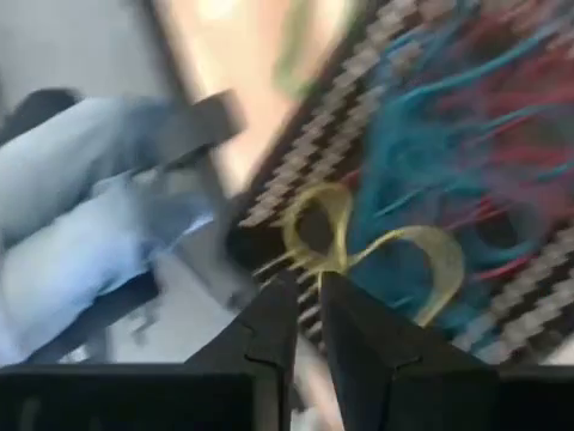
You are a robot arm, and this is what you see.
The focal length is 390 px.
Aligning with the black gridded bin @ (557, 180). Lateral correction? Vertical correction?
96 millimeters to the right, then 18 millimeters up
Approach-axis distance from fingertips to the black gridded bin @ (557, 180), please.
44 millimeters
